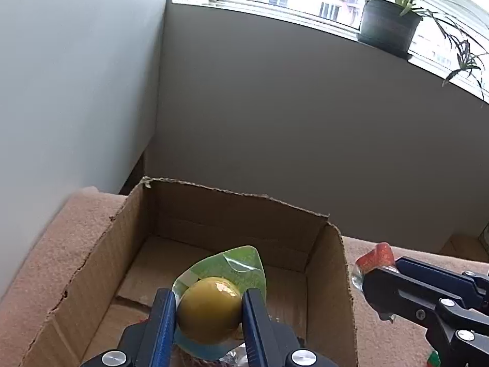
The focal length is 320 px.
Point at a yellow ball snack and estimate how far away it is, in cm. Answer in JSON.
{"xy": [210, 305], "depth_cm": 10.7}
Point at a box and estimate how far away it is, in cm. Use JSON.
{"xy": [167, 225], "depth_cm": 28.1}
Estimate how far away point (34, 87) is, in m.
0.223
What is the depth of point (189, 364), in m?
0.178
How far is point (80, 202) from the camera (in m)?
0.320
